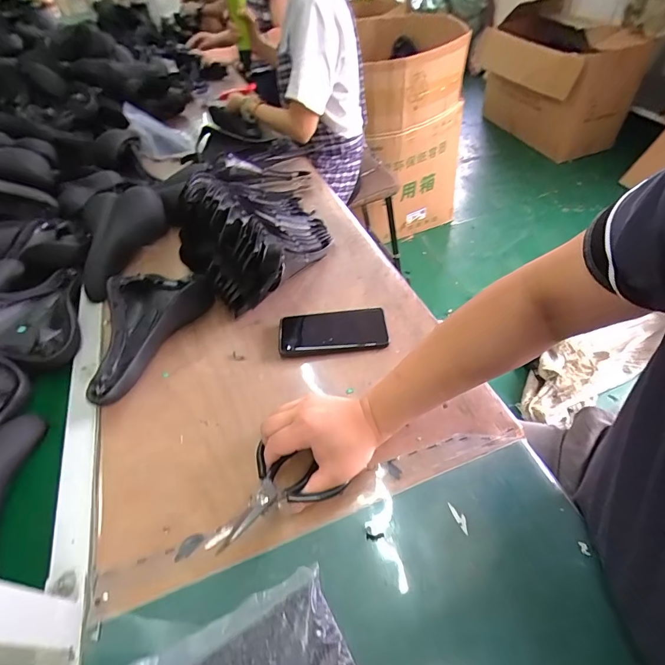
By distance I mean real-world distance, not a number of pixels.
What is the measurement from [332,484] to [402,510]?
80mm

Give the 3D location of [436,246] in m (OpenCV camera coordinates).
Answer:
(0.503, -0.415, 1.880)

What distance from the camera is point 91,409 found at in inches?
20.67

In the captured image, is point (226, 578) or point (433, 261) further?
point (433, 261)

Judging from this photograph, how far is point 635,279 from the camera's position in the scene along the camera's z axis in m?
0.282

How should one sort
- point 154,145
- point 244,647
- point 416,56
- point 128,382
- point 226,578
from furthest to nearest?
point 416,56 > point 154,145 > point 128,382 > point 226,578 > point 244,647

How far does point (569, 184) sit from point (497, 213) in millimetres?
391

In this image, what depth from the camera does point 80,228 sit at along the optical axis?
0.832m

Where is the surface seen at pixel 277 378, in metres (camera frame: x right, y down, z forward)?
(-0.079, 0.066, 0.561)

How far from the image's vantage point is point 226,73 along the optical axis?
1410mm

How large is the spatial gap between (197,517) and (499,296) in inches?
16.03

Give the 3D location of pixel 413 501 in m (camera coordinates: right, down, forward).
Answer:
(0.088, 0.183, 0.421)

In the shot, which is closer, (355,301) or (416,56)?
(355,301)

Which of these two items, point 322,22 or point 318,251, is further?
point 322,22

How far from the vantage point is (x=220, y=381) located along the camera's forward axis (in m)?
0.564

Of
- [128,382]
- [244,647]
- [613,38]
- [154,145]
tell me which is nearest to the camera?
[244,647]

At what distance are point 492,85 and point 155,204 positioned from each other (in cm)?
225.2

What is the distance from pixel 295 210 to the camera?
814mm

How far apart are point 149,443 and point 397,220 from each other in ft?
5.145

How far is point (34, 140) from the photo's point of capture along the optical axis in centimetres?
86.9

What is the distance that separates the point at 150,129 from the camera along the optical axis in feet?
3.210

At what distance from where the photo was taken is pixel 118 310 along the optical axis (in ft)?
1.954

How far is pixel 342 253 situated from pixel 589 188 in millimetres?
1776
